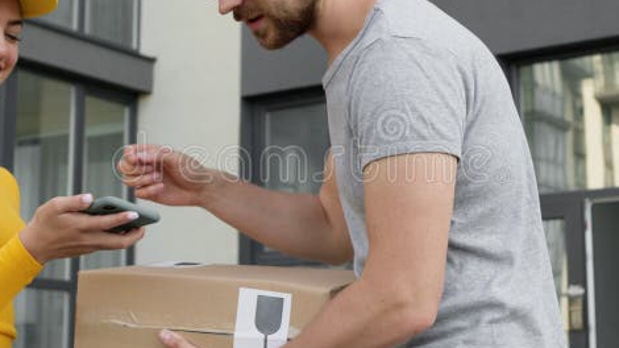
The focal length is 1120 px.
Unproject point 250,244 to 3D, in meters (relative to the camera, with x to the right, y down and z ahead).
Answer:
(-0.40, 0.48, 7.68)

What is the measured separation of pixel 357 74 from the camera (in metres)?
1.54

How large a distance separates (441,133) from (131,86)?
7.05m

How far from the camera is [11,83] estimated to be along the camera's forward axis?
7.56m

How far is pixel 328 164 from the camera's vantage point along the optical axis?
6.73 ft

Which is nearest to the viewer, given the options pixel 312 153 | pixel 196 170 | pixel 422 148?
pixel 422 148

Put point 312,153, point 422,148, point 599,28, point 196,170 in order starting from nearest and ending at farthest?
1. point 422,148
2. point 196,170
3. point 599,28
4. point 312,153

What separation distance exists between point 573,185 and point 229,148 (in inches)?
98.2

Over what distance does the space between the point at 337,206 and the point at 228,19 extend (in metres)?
6.16

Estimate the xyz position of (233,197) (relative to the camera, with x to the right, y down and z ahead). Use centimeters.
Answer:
(-15, 4, 214)

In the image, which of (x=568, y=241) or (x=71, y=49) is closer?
(x=568, y=241)

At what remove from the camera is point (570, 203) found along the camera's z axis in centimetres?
656

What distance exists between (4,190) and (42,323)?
19.7ft

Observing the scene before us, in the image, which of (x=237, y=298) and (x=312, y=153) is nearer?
(x=237, y=298)

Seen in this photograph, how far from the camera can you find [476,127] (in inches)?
62.1

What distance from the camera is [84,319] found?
70.8 inches

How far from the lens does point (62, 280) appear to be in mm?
8020

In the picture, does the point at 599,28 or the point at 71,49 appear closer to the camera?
the point at 599,28

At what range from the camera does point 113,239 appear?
1.79 metres

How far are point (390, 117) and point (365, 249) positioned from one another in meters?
0.26

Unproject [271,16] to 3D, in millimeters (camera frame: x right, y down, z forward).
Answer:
(-57, -239, 1690)

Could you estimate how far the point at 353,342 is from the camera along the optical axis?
1.47 metres

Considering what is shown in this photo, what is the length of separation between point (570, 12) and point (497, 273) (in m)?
5.28
